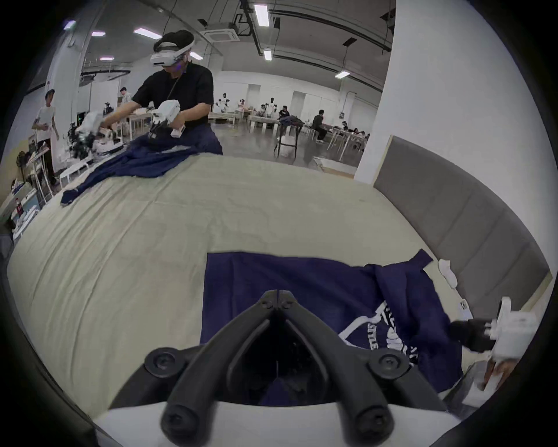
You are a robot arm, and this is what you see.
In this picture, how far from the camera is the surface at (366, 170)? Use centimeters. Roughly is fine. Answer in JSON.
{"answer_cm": 128}
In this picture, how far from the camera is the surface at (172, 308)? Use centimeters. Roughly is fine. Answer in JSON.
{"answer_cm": 21}
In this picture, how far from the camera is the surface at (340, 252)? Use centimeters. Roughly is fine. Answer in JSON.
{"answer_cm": 41}
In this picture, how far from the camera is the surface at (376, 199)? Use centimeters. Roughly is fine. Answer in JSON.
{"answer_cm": 81}
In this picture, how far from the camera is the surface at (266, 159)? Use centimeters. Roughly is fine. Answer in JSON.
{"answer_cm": 261}
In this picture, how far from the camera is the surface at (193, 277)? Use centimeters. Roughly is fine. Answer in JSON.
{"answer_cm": 27}
